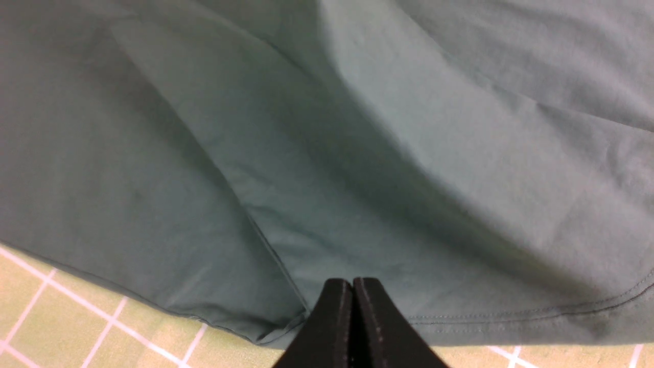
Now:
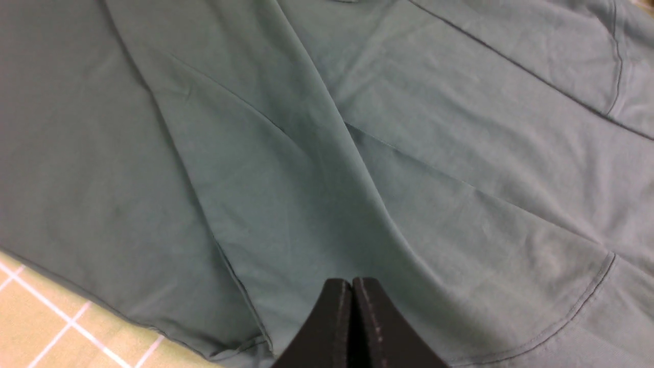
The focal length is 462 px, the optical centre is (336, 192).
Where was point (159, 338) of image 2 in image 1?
[203, 326]
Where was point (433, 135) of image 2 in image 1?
[476, 44]
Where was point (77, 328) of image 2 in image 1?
[119, 326]
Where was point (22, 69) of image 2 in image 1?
[11, 57]
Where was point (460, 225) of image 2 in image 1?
[524, 149]
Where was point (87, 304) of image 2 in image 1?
[123, 300]
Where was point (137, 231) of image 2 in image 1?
[161, 214]
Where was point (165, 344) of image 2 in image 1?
[210, 331]
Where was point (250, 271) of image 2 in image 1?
[286, 240]
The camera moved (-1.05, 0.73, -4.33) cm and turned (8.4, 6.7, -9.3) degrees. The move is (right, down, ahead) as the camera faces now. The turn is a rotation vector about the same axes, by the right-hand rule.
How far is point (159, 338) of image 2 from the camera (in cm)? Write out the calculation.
Match in image 1: (203, 326)
Lens distortion: small
With the camera's turn undone = (203, 326) rotated by (-8.4, -6.7, 9.3) degrees = (105, 380)
Parallax in x = 105 - 159 = -54 px
Pixels from centre = 105 - 336 = -231 px
Depth = (focal length * move right - pixels from centre * move ahead) / parallax = (462 * (-1.05) - (-231) * (-4.33)) / (-54) = (-485.1 - 1000.23) / (-54) = -1485.33 / (-54) = 27.5 cm
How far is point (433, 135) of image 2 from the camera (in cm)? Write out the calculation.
Match in image 1: (476, 44)
Lens distortion: small
With the camera's turn undone = (476, 44) rotated by (-8.4, -6.7, 9.3) degrees = (431, 137)
Parallax in x = 431 - 433 = -2 px, too small to triangulate
Estimated depth: about 35.0 cm
